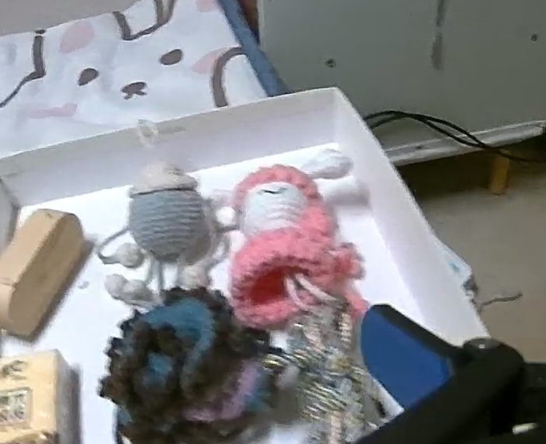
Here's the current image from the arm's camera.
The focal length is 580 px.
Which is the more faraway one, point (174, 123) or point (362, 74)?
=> Point (362, 74) is the farther one.
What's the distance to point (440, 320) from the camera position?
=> Depth: 0.311 metres.
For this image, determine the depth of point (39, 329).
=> Close to 0.336 metres.
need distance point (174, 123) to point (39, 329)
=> ~0.175 metres
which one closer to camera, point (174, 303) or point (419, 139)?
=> Going with point (174, 303).
